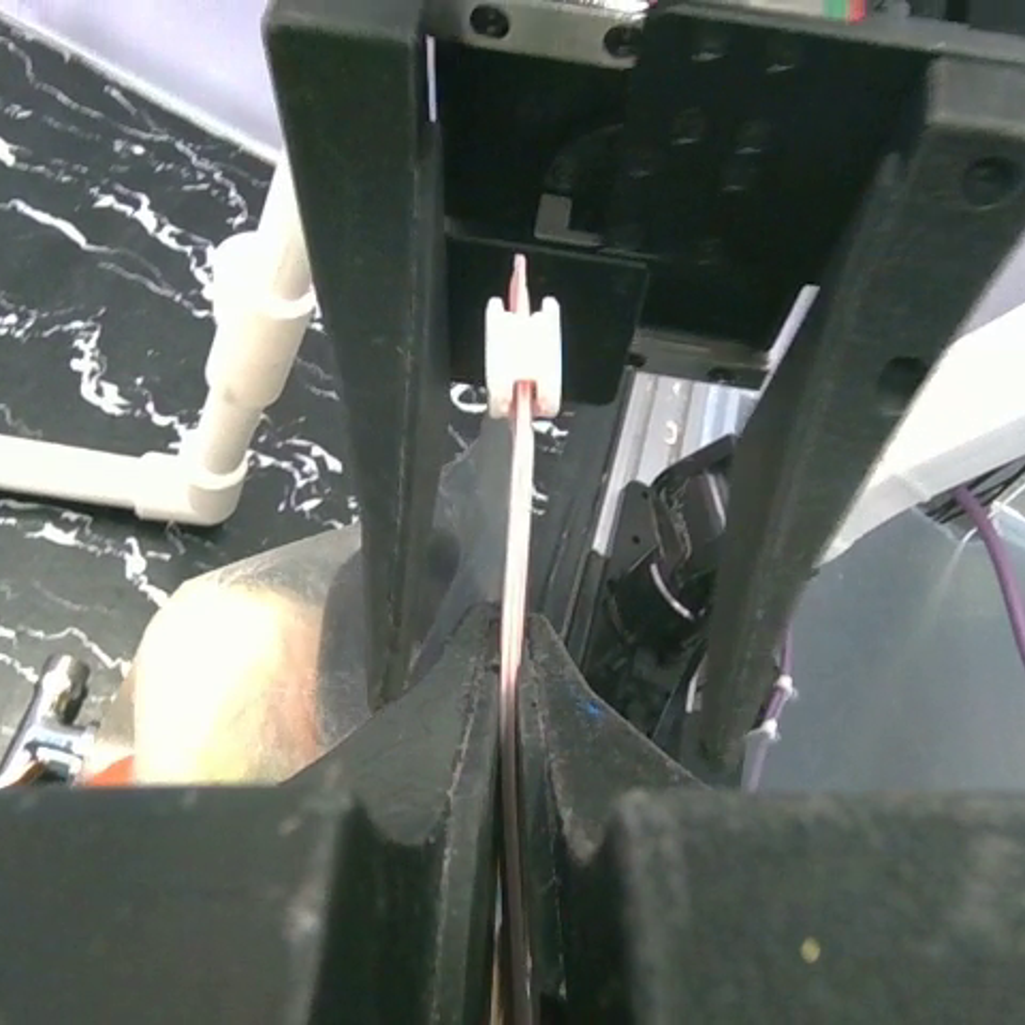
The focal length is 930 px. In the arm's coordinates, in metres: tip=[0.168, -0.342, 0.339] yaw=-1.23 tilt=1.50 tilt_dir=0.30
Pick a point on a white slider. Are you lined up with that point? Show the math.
White slider: pixel (519, 357)
Going straight down, the gripper lands at: (195, 960)
Offset right in the picture ≈ -0.009 m (measured in the arm's xy plane; from this camera angle, the point appears right of the landing spot)
Offset up in the picture ≈ 0.034 m
Picture right, in the arm's axes = (cos(yaw), sin(yaw)) = (cos(-1.23), sin(-1.23)) = (0.334, -0.942)
Picture up, in the arm's axes = (-sin(yaw), cos(yaw)) = (0.942, 0.334)
Move = offset right × picture right + offset up × picture up = -0.009 × (0.334, -0.942) + 0.034 × (0.942, 0.334) = (0.029, 0.020) m
Goal = tip + move = (0.168, -0.342) + (0.029, 0.020) = (0.197, -0.322) m
Length of the move = √(0.029² + 0.020²) = 0.035 m
Lined up (within 0.02 m)? 0.035 ≥ 0.02, so no
